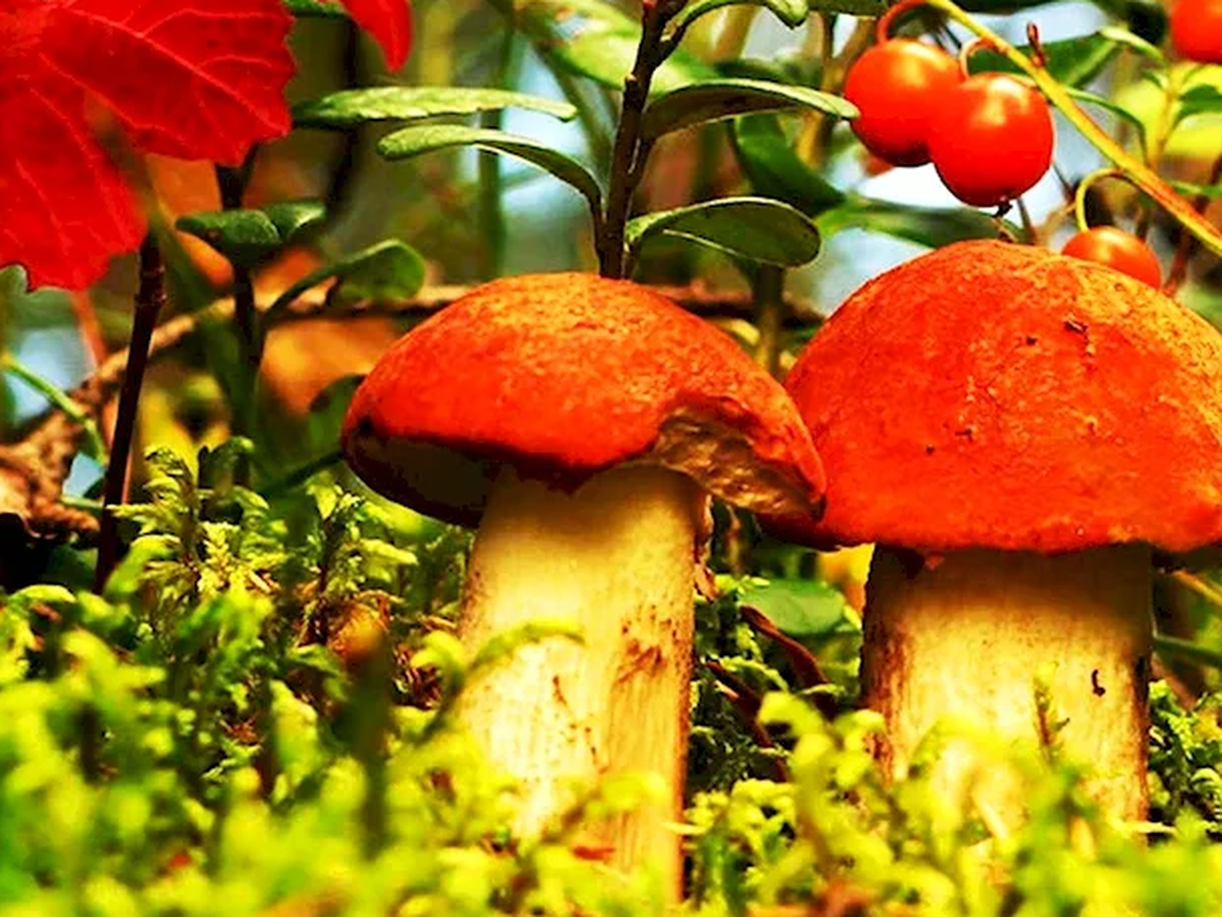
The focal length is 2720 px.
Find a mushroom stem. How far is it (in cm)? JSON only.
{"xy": [616, 660], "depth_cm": 21.4}
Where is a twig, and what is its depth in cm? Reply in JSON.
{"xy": [131, 401], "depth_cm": 23.7}
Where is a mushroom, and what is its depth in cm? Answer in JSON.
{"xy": [583, 515], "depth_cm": 21.5}
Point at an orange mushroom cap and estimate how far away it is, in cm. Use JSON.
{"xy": [1036, 415], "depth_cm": 21.1}
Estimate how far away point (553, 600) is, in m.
0.214
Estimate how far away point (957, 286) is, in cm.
22.1
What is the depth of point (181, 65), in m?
0.230
